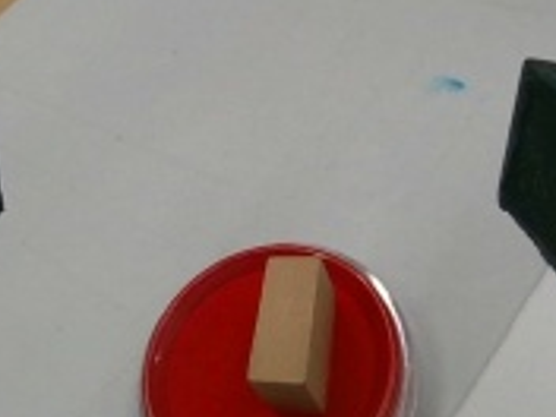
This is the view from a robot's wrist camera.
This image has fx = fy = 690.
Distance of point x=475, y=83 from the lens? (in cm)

25.6

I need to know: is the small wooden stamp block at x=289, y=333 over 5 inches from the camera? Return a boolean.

True

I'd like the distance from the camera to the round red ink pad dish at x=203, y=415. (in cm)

19.7

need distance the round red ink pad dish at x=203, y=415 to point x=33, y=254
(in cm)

11.2

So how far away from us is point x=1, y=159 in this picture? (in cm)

30.8

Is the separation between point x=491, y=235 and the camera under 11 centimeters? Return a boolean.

False

